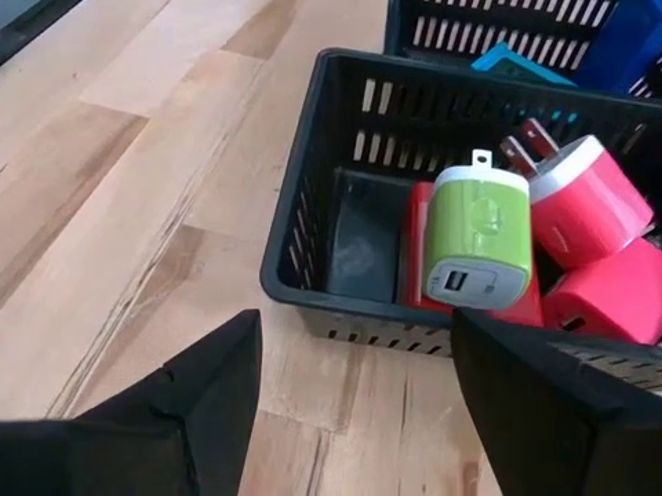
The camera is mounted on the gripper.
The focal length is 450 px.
hey, in this photo is the blue block located at (643, 22) on the left or right side of the green-and-white charger?
right
On the screen, to get to the green-and-white charger, which vertical direction does the blue block located at (643, 22) need to take?
down
So to get the green-and-white charger to the blue block located at (643, 22), are we moving it closer to the camera or farther from the camera?
farther
